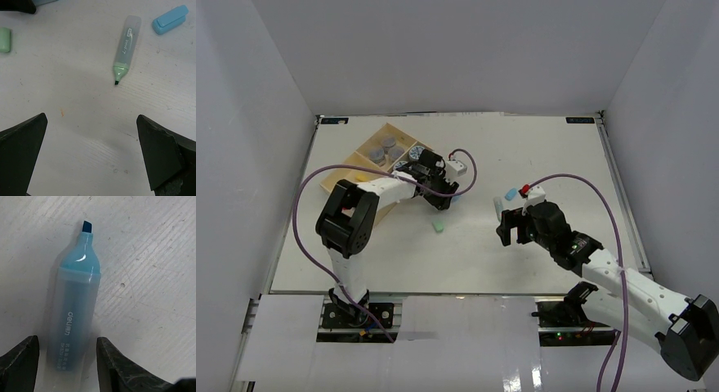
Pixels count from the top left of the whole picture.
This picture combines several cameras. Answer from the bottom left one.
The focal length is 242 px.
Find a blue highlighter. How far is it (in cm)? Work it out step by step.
Pixel: (72, 303)
Opposite edges: (53, 305), (93, 311)
Size in the image = √((93 − 53)² + (311 − 305)²) = 40 px
True size ≈ 2.3 cm
Depth = focal length × true size / size in the image = 242 × 2.3 / 40 = 13.9 cm
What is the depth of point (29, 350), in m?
0.127
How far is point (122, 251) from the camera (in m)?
0.139
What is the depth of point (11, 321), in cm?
14.6
